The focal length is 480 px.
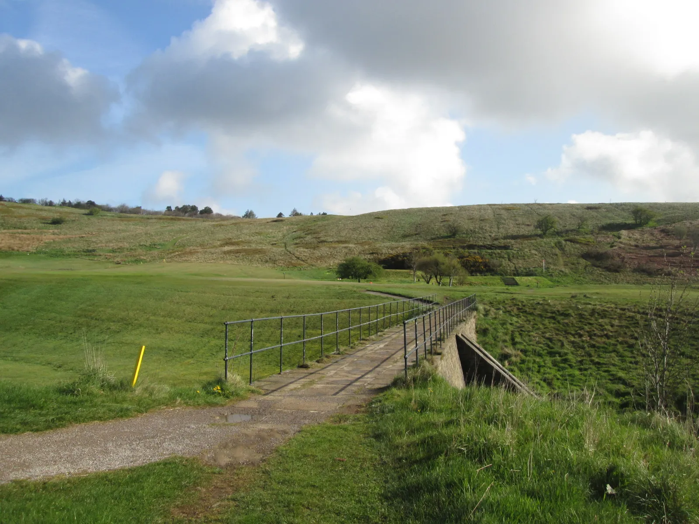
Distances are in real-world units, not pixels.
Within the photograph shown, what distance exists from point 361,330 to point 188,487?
48.4 ft

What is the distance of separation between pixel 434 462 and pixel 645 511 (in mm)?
1773

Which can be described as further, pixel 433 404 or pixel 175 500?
pixel 433 404

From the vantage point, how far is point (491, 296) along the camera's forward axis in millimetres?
33531

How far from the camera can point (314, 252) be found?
73.6m

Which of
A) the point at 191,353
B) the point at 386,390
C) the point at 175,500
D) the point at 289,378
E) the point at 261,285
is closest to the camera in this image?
the point at 175,500

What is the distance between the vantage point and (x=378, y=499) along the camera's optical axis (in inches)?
168

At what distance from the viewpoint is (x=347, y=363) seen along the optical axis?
12234mm

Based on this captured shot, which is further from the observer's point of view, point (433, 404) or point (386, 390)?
point (386, 390)

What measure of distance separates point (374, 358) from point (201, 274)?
121 feet

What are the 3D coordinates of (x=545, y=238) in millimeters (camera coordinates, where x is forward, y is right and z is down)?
(73562, 29740, -3556)

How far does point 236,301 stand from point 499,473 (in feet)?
81.7

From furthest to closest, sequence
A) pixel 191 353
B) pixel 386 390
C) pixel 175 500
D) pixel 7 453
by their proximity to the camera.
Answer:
pixel 191 353 → pixel 386 390 → pixel 7 453 → pixel 175 500

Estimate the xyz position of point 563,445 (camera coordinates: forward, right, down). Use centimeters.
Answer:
(484, 214, 183)

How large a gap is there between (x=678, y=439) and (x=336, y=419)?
4.29 m

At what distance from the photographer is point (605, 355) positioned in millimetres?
20438

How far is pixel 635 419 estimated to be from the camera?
7.89 metres

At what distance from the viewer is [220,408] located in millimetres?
7695

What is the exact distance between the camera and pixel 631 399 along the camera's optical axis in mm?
15859

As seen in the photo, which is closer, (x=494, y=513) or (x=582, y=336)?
(x=494, y=513)

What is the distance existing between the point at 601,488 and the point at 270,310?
22374mm

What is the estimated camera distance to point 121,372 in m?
13.1

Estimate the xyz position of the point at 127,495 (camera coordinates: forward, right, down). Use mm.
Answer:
(4215, -1936, 2039)
